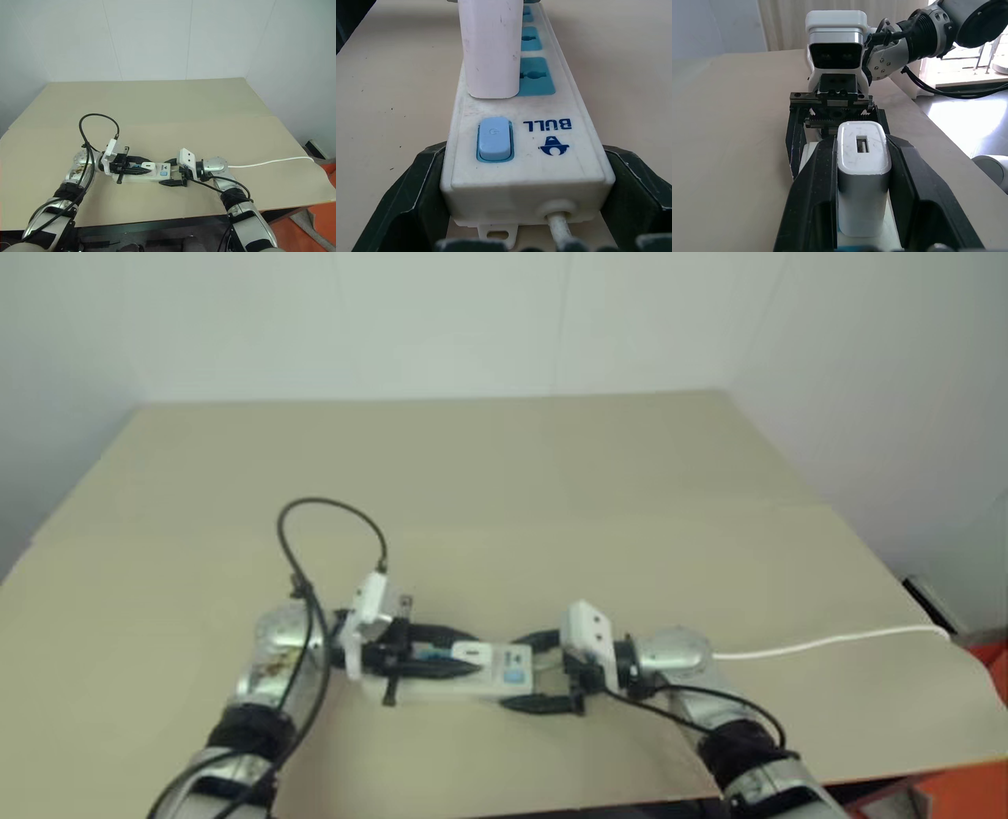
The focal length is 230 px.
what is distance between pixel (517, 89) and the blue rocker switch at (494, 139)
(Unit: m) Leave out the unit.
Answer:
0.029
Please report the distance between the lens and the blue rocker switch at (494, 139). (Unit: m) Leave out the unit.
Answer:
0.076
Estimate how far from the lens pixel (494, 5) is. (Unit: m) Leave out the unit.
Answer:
0.073
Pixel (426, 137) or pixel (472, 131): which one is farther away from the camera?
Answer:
pixel (426, 137)
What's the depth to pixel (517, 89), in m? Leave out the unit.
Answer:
0.095
